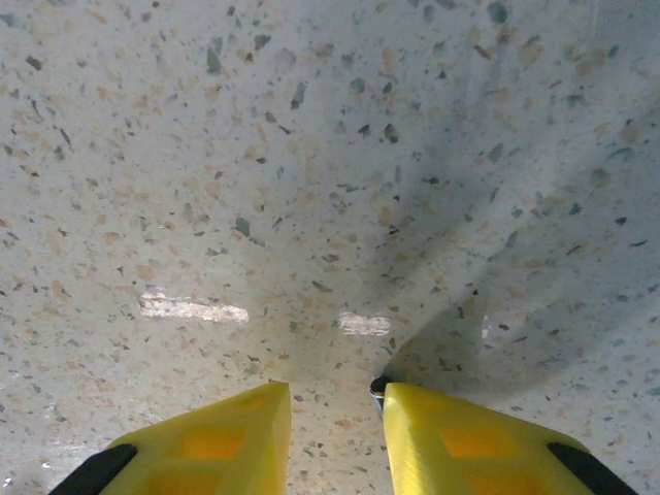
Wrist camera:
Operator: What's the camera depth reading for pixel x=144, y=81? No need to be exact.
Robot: 7 cm.
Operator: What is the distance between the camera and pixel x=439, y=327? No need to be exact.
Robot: 9 cm.
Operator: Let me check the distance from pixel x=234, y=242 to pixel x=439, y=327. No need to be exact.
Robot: 5 cm.
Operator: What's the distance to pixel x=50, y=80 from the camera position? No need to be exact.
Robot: 8 cm.
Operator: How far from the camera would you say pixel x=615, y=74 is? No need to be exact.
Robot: 7 cm.
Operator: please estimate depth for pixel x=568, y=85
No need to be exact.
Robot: 7 cm.
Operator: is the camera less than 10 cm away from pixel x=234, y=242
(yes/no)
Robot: Yes.
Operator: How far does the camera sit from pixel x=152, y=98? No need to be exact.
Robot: 8 cm.
